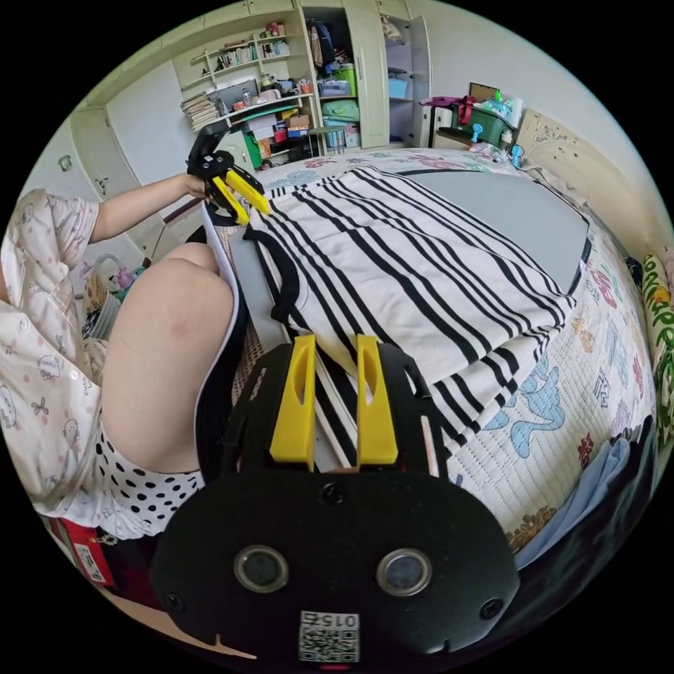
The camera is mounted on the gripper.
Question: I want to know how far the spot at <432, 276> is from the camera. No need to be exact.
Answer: 34 centimeters.

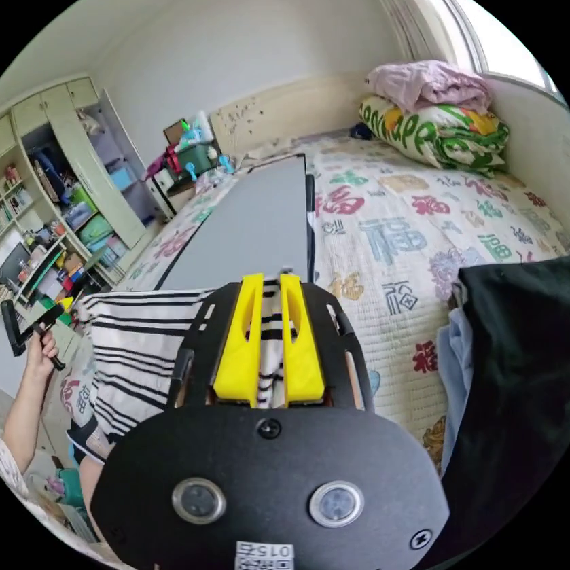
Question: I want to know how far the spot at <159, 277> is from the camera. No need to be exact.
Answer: 92 centimeters.

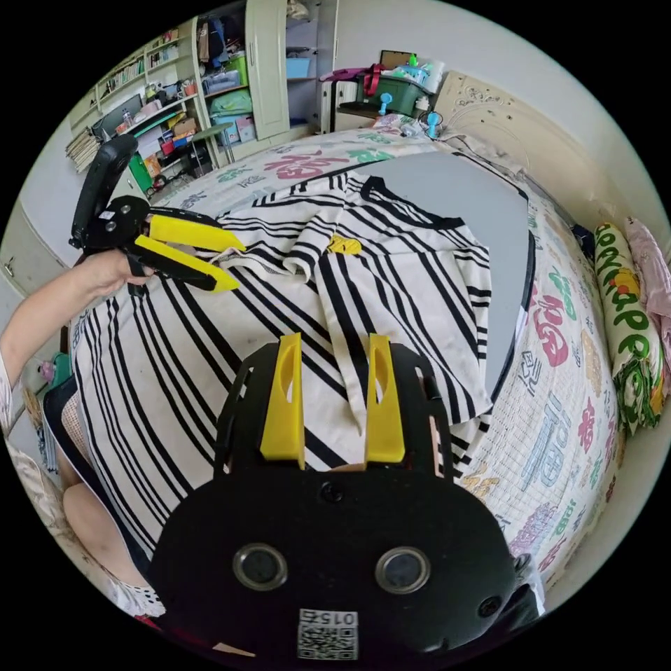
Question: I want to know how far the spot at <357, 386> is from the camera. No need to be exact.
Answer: 32 centimeters.

